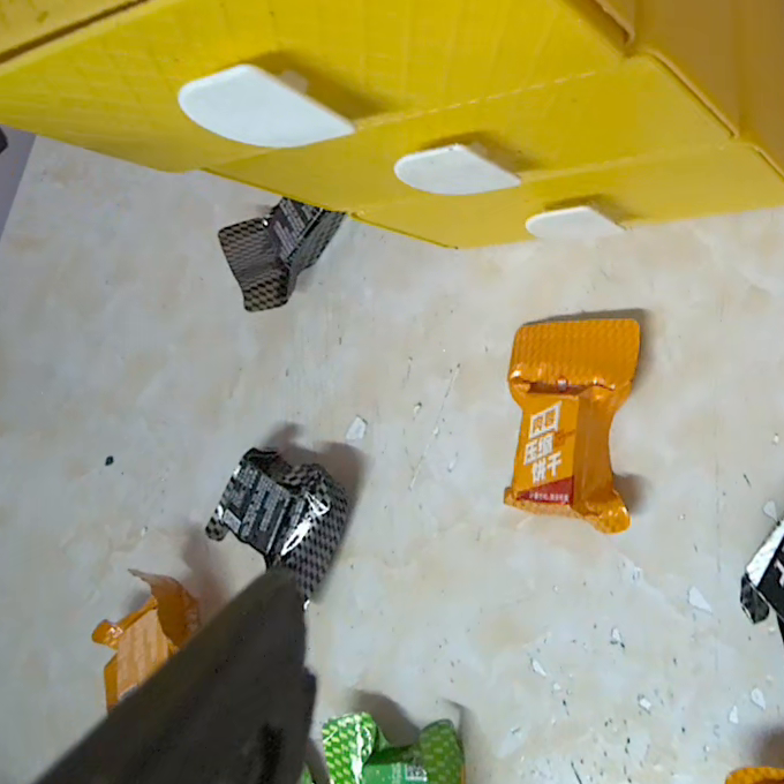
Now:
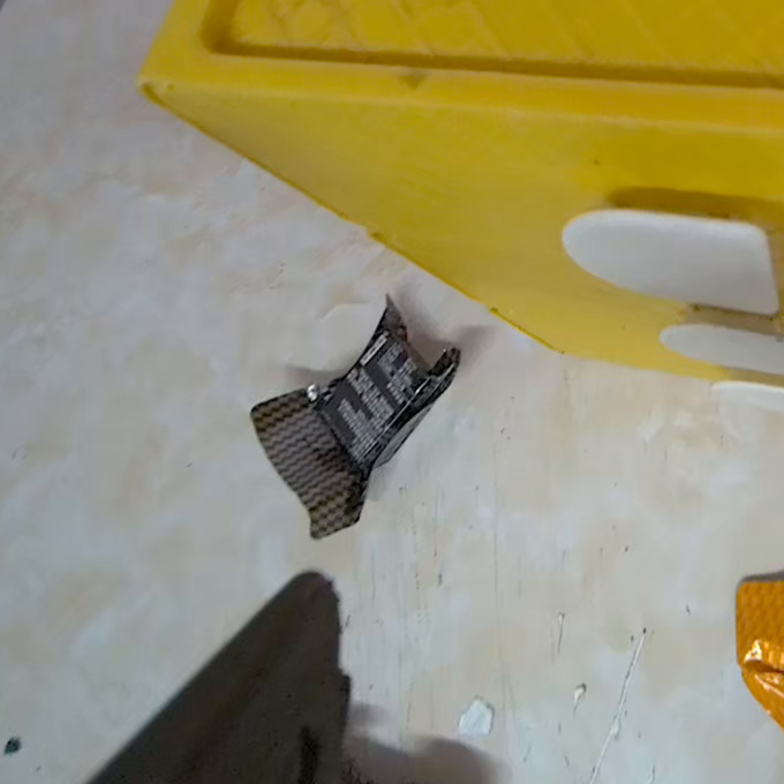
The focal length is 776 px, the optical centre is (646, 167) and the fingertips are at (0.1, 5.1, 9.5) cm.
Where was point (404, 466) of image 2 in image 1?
[322, 267]
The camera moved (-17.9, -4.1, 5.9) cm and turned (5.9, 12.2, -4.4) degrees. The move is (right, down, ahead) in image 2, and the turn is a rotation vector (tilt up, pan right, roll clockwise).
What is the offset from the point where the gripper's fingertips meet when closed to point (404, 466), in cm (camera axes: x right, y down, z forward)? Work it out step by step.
In image 1: (322, 267)
Lens distortion: small
With the camera's turn undone = (322, 267) rotated by (-5.9, -12.2, 4.4) degrees = (85, 332)
Shift in x = 85 − 404 = -319 px
Pixels from centre = 85 − 646 = -561 px
Depth = (focal length × move right − pixels from centre × move ahead) / shift = (776 × (-17.9) − (-561) × 5.9) / (-319) = (-13890.4 − (-3309.9)) / (-319) = -10580.5 / (-319) = 33.2 cm
Right of the camera ≈ -10.4 cm
Down from the camera ≈ 11.9 cm
From the fingertips = (right, down, depth) − fingertips = (-10.4, 11.9, 33.2) − (0.1, 5.1, 9.5) = (-10.5, 6.8, 23.7) cm
Would closing now pinch that exact spot? no
